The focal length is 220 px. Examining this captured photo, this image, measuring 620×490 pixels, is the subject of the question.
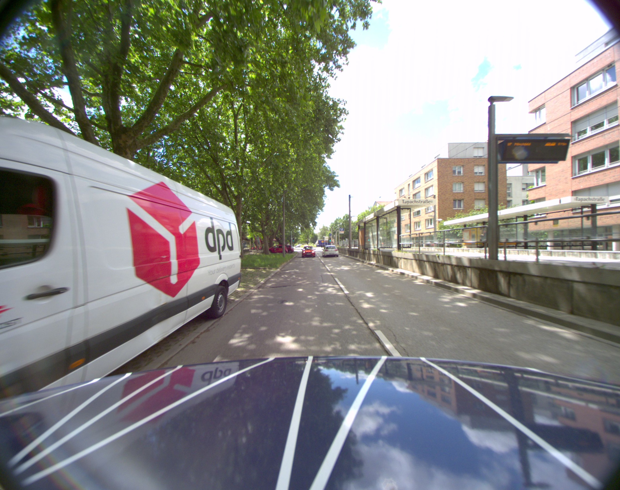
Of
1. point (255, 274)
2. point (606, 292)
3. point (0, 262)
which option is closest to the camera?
point (0, 262)

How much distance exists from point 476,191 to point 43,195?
4543 cm

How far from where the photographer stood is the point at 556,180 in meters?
18.5

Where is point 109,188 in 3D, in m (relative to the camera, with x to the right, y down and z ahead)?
(-2.09, -0.61, 2.26)

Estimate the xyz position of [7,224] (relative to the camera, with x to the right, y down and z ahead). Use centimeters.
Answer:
(-232, -18, 167)

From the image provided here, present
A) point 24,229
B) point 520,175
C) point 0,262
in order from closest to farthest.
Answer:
1. point 0,262
2. point 24,229
3. point 520,175

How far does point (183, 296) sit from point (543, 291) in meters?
6.62

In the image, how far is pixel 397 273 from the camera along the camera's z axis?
425 inches

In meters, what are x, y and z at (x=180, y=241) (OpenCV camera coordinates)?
(-2.02, -0.10, 3.38)

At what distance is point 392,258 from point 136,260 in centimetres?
1187

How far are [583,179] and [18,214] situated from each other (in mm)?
27928

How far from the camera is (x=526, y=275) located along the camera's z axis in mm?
4667

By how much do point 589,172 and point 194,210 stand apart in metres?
26.7

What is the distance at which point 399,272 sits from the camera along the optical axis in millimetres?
11033

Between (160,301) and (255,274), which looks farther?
(255,274)

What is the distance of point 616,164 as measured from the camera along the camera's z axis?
1511cm

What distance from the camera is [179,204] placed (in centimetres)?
348

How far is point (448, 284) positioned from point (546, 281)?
3105 millimetres

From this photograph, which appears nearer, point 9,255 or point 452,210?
point 9,255

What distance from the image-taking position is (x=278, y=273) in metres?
13.4

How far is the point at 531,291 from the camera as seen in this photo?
4.51 meters

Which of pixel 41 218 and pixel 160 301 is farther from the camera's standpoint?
pixel 160 301

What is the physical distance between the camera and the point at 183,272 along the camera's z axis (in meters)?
3.33
